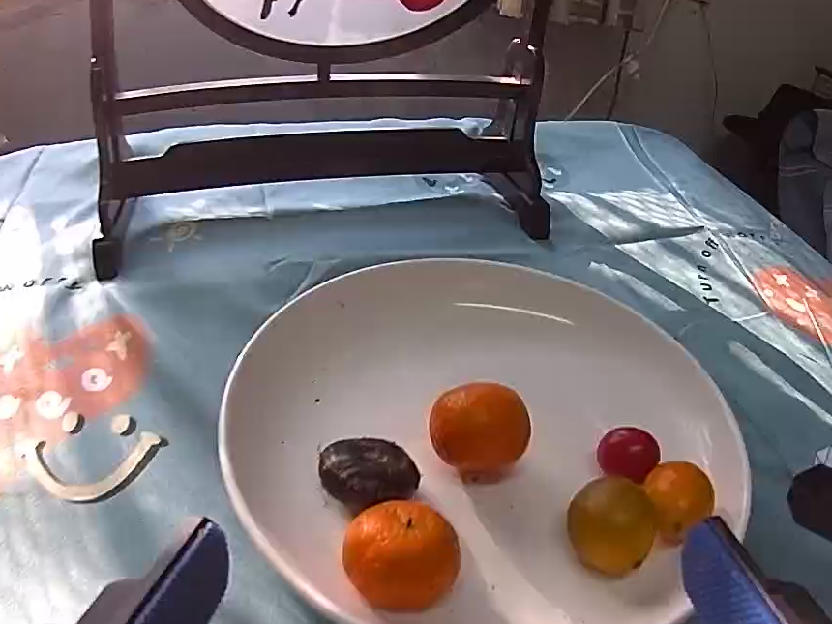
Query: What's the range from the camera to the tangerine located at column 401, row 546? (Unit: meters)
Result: It's 0.209 meters away.
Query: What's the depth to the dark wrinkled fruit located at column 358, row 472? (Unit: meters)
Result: Depth: 0.240 meters.
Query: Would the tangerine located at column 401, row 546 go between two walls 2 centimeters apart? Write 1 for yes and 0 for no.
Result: 0
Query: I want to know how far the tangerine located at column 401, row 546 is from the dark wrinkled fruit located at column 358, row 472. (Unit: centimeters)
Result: About 4.3 centimeters.
